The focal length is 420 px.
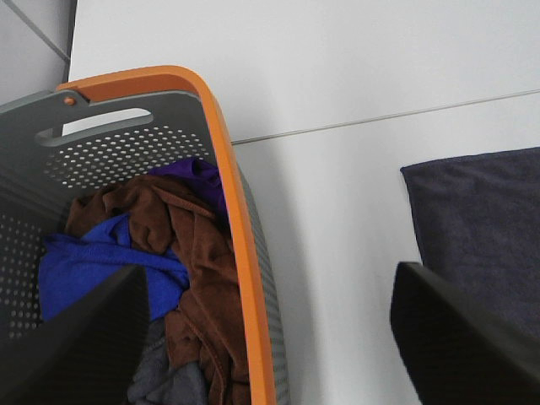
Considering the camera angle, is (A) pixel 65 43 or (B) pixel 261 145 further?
(A) pixel 65 43

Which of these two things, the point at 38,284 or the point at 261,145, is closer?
the point at 38,284

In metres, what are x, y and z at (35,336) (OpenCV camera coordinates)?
(-0.045, 0.029, 0.081)

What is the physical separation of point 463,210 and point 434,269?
0.236 feet

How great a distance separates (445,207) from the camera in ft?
1.477

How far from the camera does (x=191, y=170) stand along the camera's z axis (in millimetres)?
463

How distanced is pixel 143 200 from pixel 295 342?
0.216 meters

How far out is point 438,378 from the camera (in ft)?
0.309

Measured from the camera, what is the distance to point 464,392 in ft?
0.271

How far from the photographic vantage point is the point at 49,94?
0.353 metres

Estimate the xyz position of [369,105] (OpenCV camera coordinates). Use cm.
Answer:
(12.5, -9.8, 51.7)

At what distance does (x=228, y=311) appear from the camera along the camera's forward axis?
0.373 m

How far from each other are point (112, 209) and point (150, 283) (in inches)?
3.38

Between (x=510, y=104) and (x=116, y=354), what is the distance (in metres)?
0.513

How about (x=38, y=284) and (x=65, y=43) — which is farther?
(x=65, y=43)

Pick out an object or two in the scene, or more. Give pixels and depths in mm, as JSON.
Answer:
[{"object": "orange-rimmed laundry basket", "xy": [227, 169], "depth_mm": 301}]

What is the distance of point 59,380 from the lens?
7.2cm

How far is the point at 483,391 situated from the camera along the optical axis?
76 millimetres
